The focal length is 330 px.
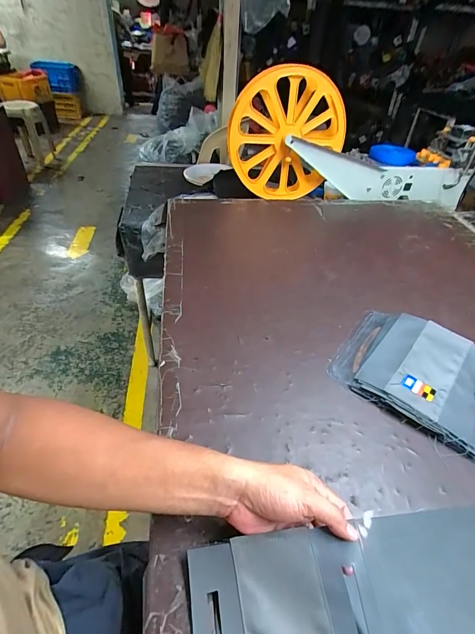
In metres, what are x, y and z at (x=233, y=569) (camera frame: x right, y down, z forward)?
(-0.004, 0.256, 0.336)

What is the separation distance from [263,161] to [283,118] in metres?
0.14

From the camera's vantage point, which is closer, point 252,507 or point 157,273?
point 252,507

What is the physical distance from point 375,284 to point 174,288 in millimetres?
464

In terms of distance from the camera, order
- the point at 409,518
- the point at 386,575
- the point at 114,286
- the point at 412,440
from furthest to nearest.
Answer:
the point at 114,286 → the point at 412,440 → the point at 409,518 → the point at 386,575

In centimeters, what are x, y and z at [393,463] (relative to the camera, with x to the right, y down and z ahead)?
(21.3, 20.0, 45.2)

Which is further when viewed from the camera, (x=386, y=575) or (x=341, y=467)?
(x=341, y=467)

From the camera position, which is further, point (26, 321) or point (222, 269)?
point (26, 321)

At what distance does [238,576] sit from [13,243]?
265.6 centimetres

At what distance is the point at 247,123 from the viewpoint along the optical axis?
3.391ft

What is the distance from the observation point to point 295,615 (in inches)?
12.38

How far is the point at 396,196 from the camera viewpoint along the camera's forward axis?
122.1 centimetres

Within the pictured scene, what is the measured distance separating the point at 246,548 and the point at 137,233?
0.97m

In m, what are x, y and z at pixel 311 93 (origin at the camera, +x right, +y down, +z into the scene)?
(0.222, -0.666, 0.988)

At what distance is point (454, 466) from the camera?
458mm

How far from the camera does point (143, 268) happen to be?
1.13 m

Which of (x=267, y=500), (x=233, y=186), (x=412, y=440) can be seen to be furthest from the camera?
(x=233, y=186)

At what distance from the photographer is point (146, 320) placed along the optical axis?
144.2 cm

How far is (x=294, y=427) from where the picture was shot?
483mm

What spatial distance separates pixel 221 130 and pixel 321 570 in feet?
5.17

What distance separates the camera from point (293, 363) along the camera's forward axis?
22.61 inches

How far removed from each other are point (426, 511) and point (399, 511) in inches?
1.35

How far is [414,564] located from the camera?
0.36m
